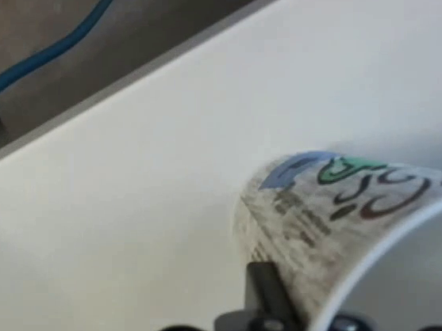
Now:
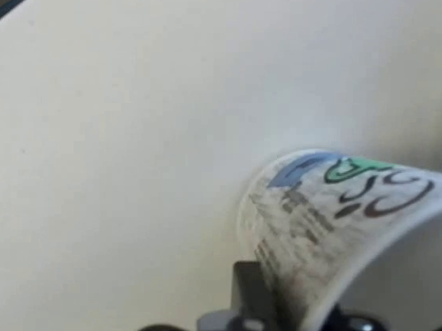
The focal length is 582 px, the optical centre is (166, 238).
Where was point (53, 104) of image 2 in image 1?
[190, 143]
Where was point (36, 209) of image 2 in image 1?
[160, 227]
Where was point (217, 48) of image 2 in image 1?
[345, 114]
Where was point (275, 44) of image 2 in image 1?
[399, 116]
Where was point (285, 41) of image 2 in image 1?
[408, 114]
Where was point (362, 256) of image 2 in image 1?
moved
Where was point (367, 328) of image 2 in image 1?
on the gripper
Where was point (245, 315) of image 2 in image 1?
on the gripper
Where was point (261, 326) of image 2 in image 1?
on the gripper
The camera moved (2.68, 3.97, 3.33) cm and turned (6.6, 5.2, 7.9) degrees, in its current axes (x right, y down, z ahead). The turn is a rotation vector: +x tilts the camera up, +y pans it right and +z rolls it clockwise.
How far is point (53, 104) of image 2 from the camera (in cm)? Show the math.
Same point in image 1: (190, 143)
Lens distortion: small
With the camera's turn undone = (190, 143) rotated by (-6.6, -5.2, -7.9) degrees = (129, 212)
Shift in y = 212 − 104 = 108 px
Pixels from centre = 212 − 238 = -26 px
Depth = (focal length × move down − pixels from centre × move ahead) ÷ shift = (582 × 3.97 − (-26) × 3.33) ÷ 108 = (2310.54 − (-86.58)) ÷ 108 = 2397.12 ÷ 108 = 22.2 cm
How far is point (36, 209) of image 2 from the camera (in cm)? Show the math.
Same point in image 1: (160, 227)
Lens distortion: small
With the camera's turn undone = (160, 227) rotated by (-6.6, -5.2, -7.9) degrees = (110, 299)
Shift in y = 299 − 209 = 90 px
Pixels from centre = 299 − 238 = 61 px
Depth = (focal length × move down − pixels from centre × move ahead) ÷ shift = (582 × 3.97 − 61 × 3.33) ÷ 90 = (2310.54 − 203.13) ÷ 90 = 2107.41 ÷ 90 = 23.4 cm
